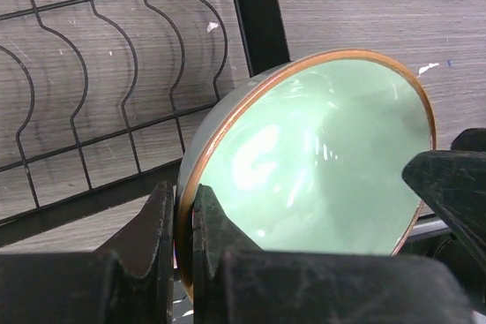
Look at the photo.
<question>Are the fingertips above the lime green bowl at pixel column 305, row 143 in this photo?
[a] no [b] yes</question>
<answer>a</answer>
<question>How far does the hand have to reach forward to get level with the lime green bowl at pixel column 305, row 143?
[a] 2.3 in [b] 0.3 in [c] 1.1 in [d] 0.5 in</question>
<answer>c</answer>
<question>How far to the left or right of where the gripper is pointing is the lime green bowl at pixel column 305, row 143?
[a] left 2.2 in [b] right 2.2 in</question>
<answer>b</answer>
